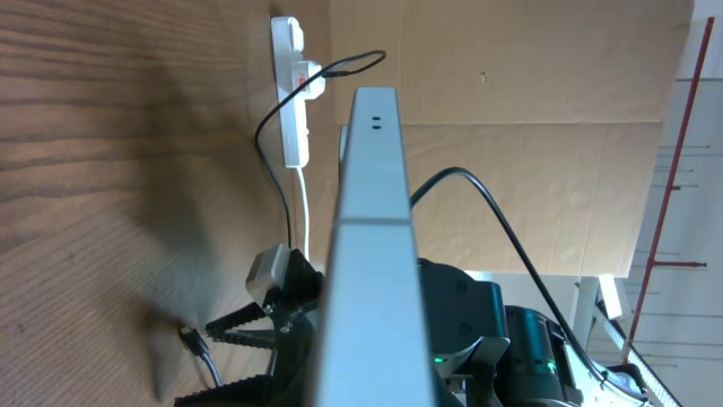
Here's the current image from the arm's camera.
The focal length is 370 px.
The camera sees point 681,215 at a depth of 297 centimetres.
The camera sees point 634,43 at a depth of 80 centimetres.
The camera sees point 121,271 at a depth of 23 centimetres.
